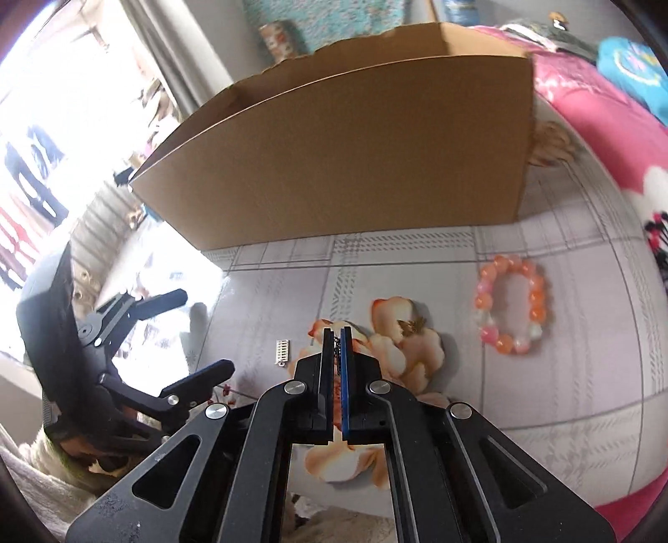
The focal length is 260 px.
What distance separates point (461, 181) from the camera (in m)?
0.141

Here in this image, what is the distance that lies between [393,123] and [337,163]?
0.045 meters

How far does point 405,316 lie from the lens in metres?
0.143

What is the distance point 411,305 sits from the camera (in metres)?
0.144

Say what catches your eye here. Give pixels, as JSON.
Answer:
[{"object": "pink blanket", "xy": [606, 125]}, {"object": "thin chain", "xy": [337, 355]}]

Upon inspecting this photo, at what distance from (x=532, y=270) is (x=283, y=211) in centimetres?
18.2

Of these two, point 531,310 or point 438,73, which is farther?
point 531,310

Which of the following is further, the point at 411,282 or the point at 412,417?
the point at 411,282

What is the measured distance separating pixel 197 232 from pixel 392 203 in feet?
0.651

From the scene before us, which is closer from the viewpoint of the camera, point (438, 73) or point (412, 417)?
point (412, 417)

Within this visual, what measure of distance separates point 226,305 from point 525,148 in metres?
0.245

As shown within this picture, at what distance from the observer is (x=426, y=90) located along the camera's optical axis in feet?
0.312

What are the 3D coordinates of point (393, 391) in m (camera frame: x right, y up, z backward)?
(0.017, -0.038, -0.078)

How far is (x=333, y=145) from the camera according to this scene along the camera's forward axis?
0.135 meters

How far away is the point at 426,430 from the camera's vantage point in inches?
2.30

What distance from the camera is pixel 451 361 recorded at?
124 millimetres

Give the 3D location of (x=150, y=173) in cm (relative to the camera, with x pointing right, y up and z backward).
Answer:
(-16.6, 8.8, -16.5)

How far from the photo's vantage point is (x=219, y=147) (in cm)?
14.1
